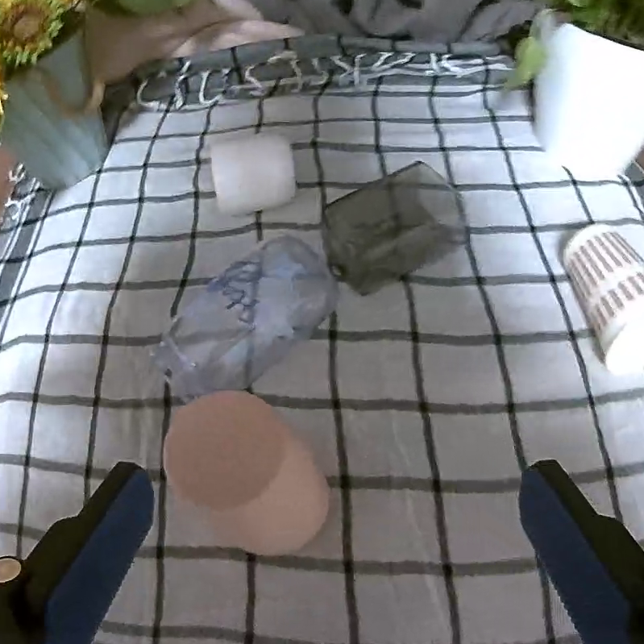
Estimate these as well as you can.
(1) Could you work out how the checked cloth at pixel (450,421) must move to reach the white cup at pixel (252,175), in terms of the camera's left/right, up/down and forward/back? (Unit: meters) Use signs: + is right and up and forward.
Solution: (-0.141, +0.183, +0.066)
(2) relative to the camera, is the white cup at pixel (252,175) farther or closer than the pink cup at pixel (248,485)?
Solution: farther
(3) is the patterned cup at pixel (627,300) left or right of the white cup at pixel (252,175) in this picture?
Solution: right
